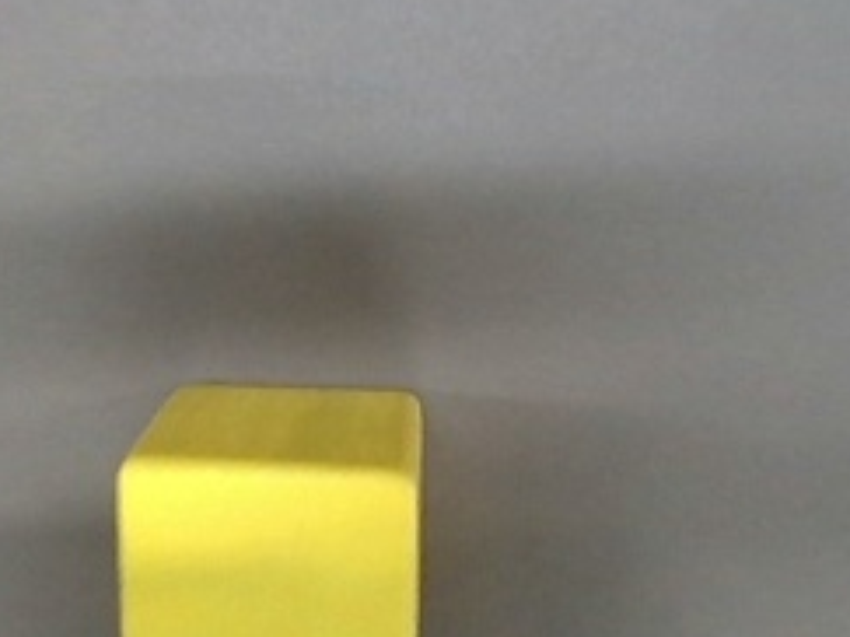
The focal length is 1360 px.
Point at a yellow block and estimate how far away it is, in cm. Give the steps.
Position in the image: (271, 498)
Edges: (122, 564), (419, 571)
Apparent size = sqrt((419 - 122)^2 + (571 - 564)^2) = 297 px
True size: about 5.0 cm
Distance from the camera = focal length * true size / apparent size = 1360 * 5.0 / 297 = 22.9 cm
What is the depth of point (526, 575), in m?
0.272
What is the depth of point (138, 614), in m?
0.227
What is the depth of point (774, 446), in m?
0.265
